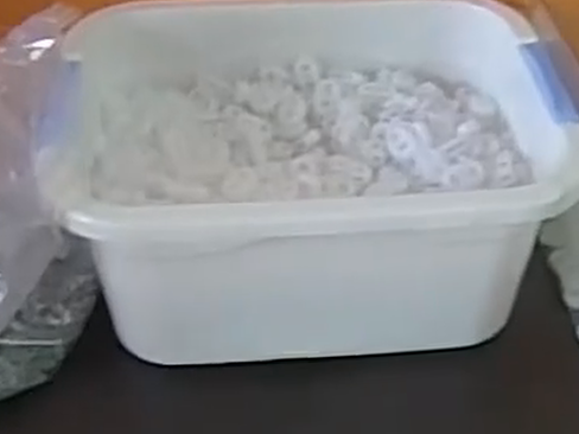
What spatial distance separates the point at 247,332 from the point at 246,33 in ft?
0.617

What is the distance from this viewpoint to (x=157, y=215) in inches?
15.91

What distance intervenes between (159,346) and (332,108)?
16.5 cm

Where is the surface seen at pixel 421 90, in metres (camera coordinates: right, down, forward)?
(0.076, -0.072, 0.534)

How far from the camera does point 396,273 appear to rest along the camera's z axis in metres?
0.434

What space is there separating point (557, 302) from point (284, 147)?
0.174m

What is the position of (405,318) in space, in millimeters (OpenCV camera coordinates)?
(57, 50, 459)

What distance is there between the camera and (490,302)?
0.470m

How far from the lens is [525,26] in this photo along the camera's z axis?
506 mm

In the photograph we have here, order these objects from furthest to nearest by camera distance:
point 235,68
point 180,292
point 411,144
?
1. point 235,68
2. point 411,144
3. point 180,292

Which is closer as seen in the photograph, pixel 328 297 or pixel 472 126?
pixel 328 297

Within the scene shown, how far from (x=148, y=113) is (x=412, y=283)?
0.183m

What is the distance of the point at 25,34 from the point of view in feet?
1.478

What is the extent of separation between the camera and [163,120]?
0.521m

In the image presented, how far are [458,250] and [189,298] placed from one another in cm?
12.9

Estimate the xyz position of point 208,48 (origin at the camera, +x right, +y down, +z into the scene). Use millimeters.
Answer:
(-47, -98, 550)

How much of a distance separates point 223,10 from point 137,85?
67 millimetres

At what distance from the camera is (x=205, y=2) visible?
0.543 meters

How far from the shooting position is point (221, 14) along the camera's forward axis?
0.547m

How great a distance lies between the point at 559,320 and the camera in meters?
0.505

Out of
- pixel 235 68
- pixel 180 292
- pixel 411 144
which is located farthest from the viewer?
pixel 235 68

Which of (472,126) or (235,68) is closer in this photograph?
(472,126)
